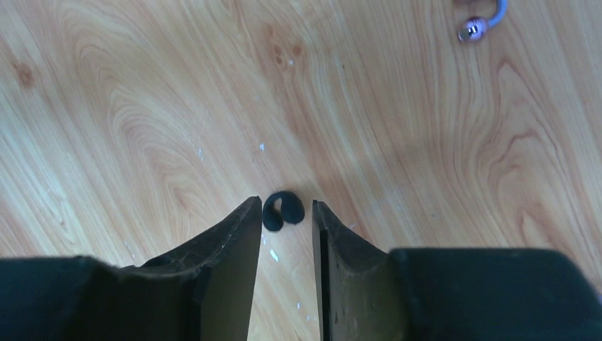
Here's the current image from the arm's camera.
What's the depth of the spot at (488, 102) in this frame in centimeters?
16.3 centimetres.
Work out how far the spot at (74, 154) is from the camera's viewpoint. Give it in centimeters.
20.1 centimetres.
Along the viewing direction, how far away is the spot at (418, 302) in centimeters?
3.1 centimetres.
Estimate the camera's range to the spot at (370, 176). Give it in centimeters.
17.9 centimetres.
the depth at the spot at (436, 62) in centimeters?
16.2 centimetres.
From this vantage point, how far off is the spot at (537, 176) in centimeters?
16.7 centimetres.
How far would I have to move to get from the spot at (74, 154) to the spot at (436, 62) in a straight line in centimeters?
23.2 centimetres.
